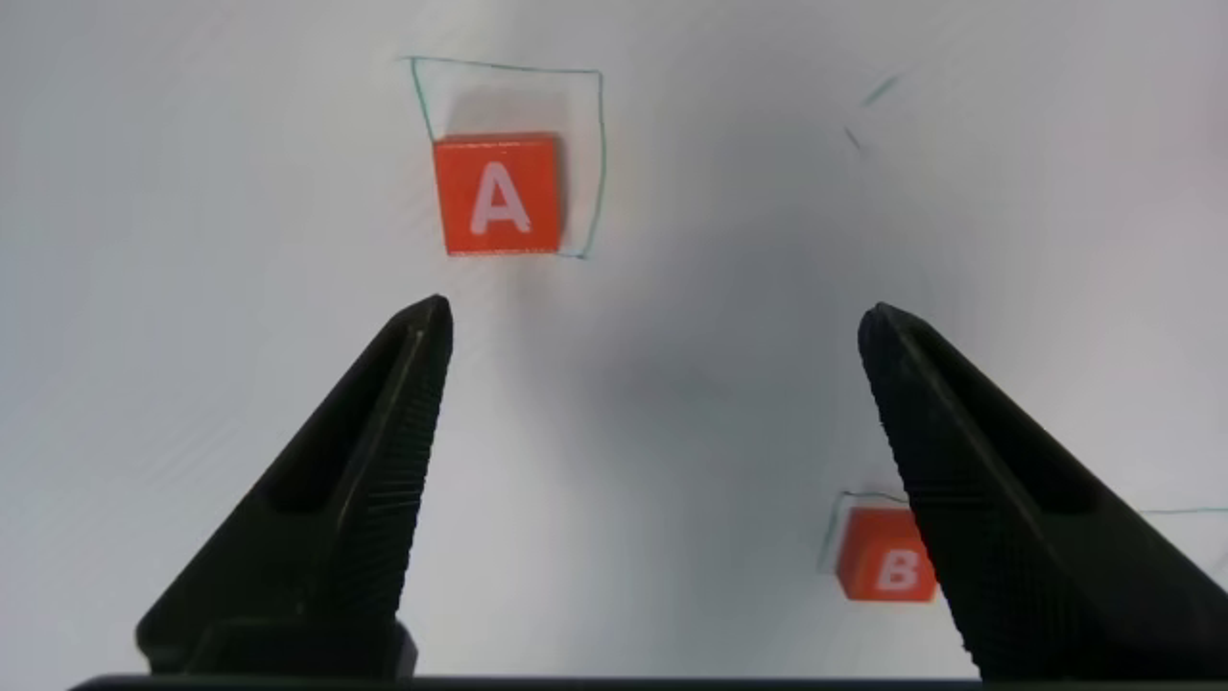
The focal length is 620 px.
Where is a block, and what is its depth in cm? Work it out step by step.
Location: (495, 169)
Edge pixels: (439, 196), (558, 192)
Size in the image = sqrt((558 - 439)^2 + (196 - 192)^2) = 119 px
Actual size: about 3.0 cm
Distance = focal length * actual size / size in the image = 620 * 3.0 / 119 = 15.6 cm
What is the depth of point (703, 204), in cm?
17.3
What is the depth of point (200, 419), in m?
0.197
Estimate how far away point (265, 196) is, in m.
0.170
